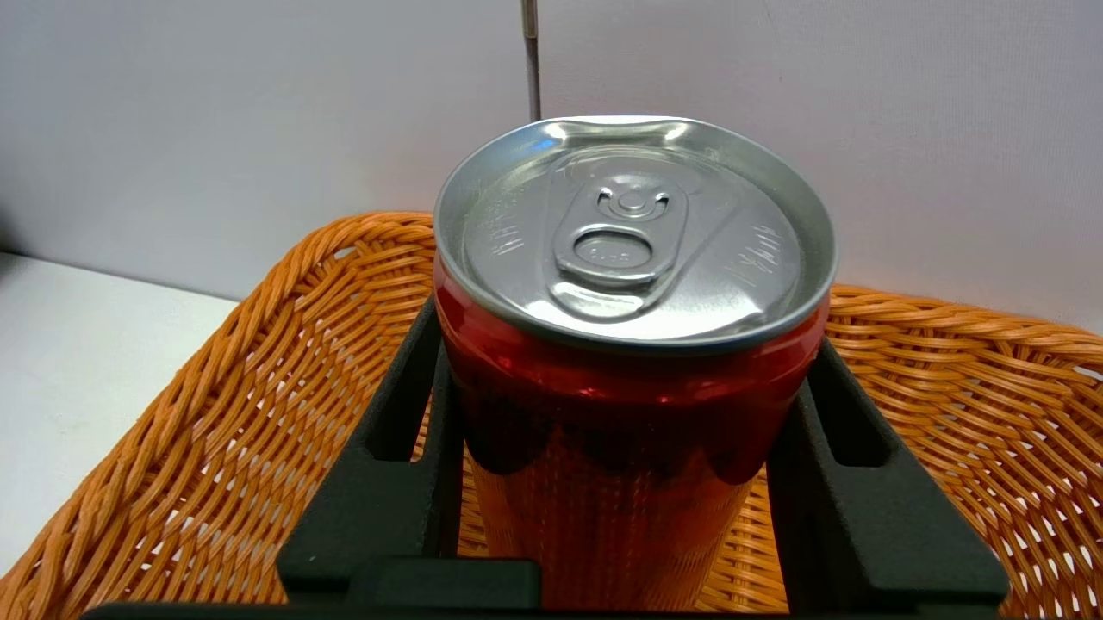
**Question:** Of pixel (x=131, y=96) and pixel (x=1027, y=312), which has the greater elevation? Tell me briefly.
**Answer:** It's pixel (x=131, y=96).

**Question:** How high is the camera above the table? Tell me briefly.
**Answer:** It's 22.9 cm up.

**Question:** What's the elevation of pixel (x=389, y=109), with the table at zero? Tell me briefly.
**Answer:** It's 13.5 cm up.

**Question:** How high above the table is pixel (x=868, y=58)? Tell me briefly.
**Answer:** Its height is 16.7 cm.

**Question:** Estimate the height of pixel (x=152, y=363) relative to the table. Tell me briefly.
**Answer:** It's 0.0 cm up.

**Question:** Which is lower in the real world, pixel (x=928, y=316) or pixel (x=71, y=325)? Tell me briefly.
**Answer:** Pixel (x=71, y=325) is lower.

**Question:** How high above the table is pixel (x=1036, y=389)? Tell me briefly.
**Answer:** It's 7.8 cm up.

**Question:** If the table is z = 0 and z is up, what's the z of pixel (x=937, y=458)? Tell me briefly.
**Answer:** It's 4.3 cm up.

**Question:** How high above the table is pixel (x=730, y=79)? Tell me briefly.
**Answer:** Its height is 15.8 cm.

